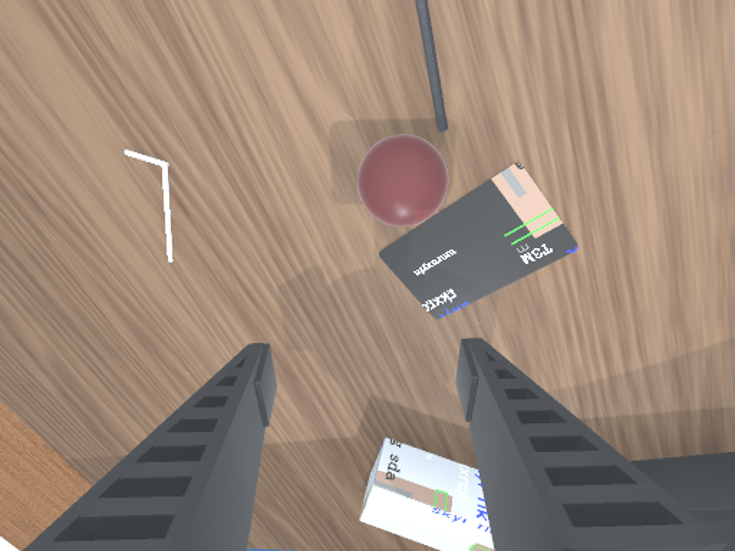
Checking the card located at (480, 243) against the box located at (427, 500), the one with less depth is the card.
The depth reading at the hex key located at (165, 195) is 9.9 inches.
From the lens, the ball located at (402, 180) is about 6.9 inches away.
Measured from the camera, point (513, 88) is 7.2 inches away.
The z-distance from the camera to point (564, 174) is 7.7 inches.
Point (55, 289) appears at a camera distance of 12.7 inches.
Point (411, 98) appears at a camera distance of 7.6 inches.
